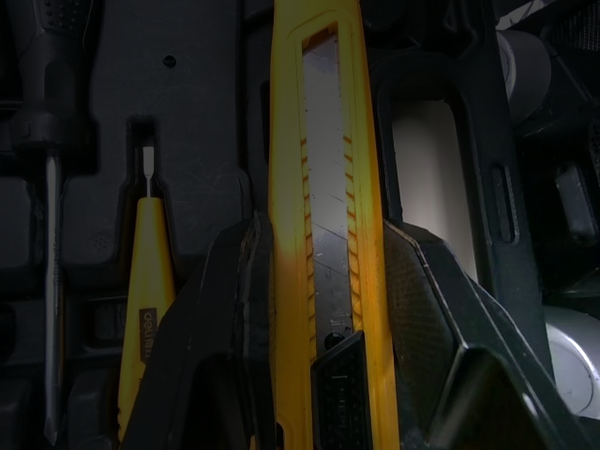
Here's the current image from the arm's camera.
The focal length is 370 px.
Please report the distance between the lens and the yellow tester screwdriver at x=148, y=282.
About 10.2cm
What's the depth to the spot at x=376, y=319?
About 8.8cm
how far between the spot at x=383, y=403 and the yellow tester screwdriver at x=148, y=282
About 6.9cm
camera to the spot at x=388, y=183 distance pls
About 10.7cm
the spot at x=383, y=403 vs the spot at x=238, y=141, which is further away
The spot at x=238, y=141
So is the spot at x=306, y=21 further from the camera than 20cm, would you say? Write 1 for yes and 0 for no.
0
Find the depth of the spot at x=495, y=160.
About 11.2cm
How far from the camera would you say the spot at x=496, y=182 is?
About 11.2cm
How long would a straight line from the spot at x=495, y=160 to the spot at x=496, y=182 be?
About 0.7cm
